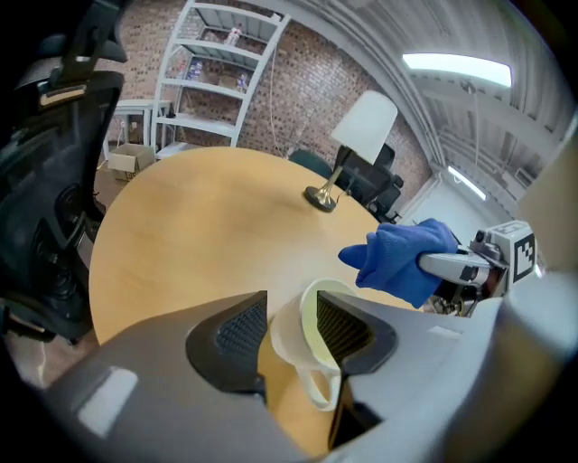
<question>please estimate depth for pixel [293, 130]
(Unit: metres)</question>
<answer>Estimated at 1.855 m.</answer>
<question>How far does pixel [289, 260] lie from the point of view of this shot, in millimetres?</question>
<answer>Roughly 247 mm.</answer>
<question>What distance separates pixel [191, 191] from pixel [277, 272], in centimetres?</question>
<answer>roughly 24.9 cm</answer>
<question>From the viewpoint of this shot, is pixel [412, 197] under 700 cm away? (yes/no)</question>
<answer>Yes</answer>
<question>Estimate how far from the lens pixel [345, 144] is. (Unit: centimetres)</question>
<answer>Estimated at 33.2 cm.</answer>
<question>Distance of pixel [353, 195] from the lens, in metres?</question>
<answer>That's 1.166 m.</answer>
